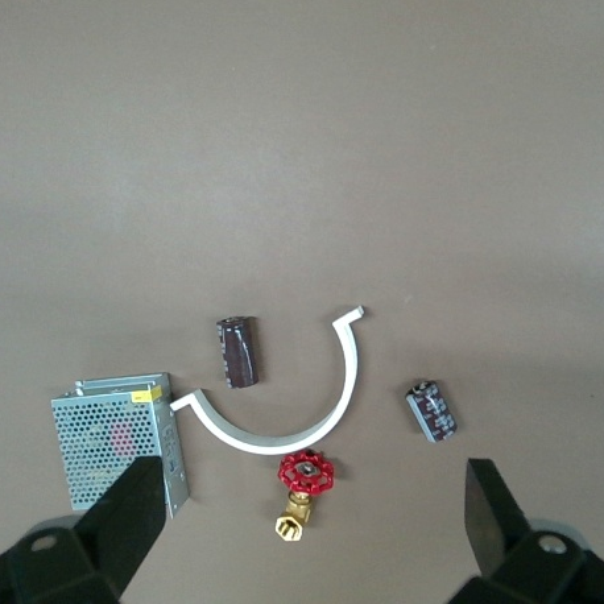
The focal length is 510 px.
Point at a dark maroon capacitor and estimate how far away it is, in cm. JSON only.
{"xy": [235, 327], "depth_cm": 45.7}
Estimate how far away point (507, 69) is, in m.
0.43
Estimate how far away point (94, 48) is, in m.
0.46
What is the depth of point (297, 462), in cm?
46.7
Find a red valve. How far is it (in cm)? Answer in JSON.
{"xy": [306, 472], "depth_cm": 45.6}
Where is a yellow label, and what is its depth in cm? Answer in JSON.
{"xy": [139, 396], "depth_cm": 45.8}
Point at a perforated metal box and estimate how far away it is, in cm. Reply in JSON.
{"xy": [112, 420], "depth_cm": 46.3}
